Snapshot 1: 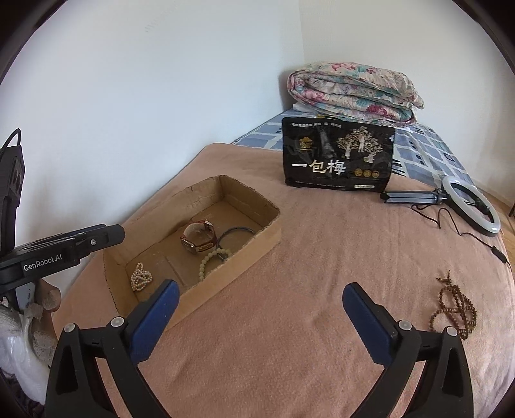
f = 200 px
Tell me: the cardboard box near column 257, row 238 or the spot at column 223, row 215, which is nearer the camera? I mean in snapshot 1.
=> The cardboard box near column 257, row 238
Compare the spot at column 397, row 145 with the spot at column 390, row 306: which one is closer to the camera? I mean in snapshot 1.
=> The spot at column 390, row 306
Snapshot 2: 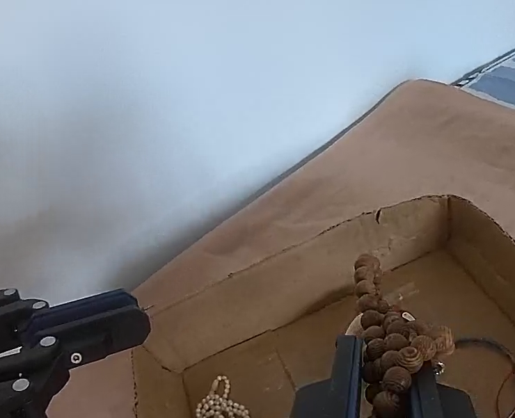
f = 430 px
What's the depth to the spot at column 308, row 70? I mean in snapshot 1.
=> Approximately 75.8 cm
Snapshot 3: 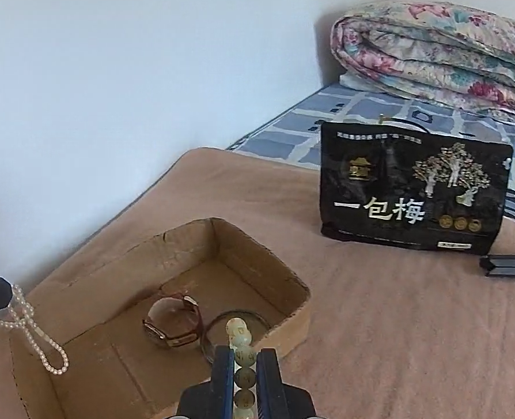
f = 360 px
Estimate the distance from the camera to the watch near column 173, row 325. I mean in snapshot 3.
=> Approximately 34.0 cm
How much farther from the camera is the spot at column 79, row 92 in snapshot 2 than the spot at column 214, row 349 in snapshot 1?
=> 13.3 cm
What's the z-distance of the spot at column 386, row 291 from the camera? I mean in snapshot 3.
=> Approximately 36.6 cm
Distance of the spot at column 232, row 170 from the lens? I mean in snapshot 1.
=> Approximately 49.7 cm
